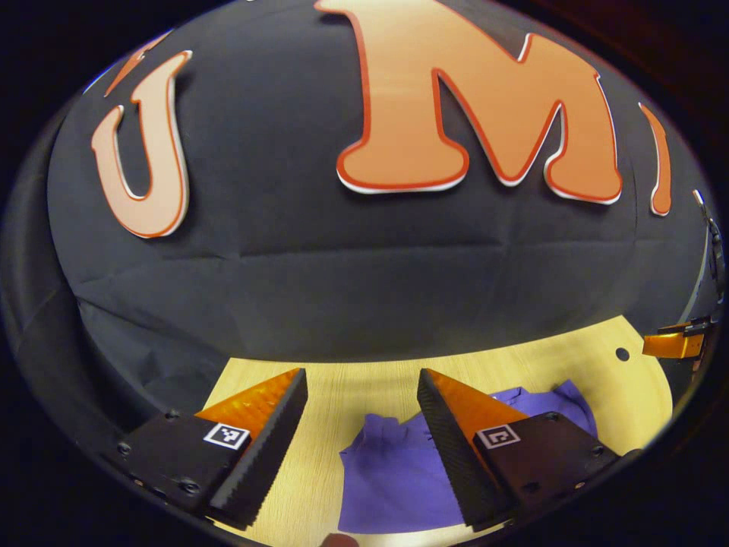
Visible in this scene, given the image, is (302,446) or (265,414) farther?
(302,446)

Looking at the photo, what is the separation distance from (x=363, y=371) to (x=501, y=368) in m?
0.249

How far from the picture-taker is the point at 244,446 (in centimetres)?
5.7

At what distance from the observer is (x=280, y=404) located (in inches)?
3.77

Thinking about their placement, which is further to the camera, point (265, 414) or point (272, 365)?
point (272, 365)

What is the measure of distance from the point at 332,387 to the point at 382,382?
0.277 feet

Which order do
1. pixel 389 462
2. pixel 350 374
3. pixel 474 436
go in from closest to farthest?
pixel 474 436 → pixel 389 462 → pixel 350 374

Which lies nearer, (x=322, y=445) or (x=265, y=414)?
(x=265, y=414)

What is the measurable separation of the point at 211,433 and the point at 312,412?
1.070ft

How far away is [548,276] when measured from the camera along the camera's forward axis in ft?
0.890

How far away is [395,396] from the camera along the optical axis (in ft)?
1.120

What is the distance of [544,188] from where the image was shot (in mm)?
189

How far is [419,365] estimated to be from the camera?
0.387 m

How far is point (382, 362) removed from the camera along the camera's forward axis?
0.402 m

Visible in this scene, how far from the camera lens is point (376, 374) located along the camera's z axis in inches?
15.08

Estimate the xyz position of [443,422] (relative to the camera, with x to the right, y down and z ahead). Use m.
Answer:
(0.038, 0.078, 0.088)

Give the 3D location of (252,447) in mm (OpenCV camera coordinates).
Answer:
(-40, 71, 59)

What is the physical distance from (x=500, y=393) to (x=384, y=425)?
0.193m

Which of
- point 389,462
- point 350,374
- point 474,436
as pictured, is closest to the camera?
point 474,436

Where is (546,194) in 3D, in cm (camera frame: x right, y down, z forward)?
(19.5, -9.8, 19.2)

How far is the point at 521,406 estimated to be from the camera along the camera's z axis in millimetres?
264

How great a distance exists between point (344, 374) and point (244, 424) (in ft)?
1.121

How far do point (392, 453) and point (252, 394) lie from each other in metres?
0.280
